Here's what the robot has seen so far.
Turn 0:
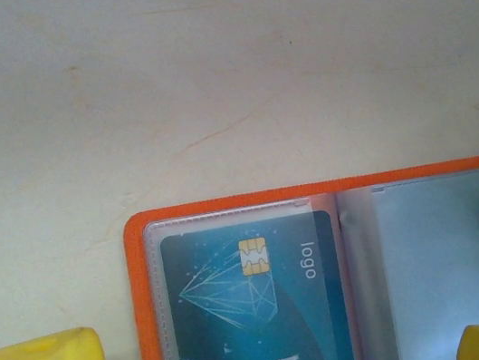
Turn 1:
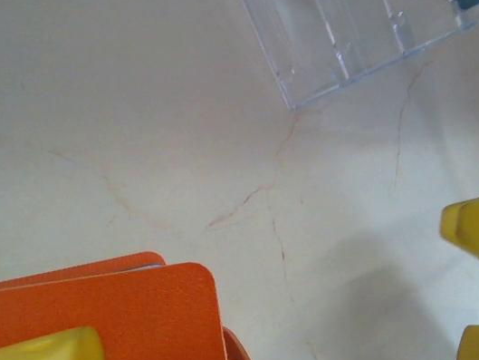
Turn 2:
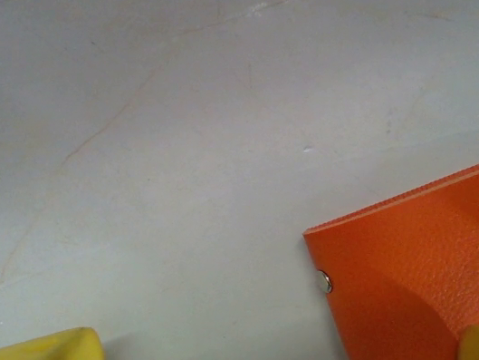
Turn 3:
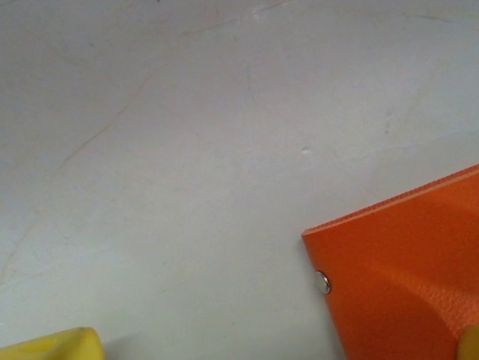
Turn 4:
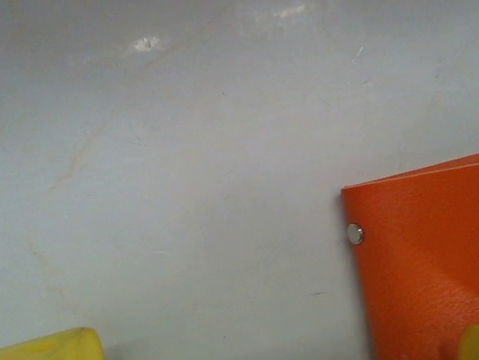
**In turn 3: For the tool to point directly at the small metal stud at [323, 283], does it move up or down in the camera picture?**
up

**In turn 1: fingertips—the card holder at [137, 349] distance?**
roughly 3.6 cm

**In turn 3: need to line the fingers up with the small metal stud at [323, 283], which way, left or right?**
right

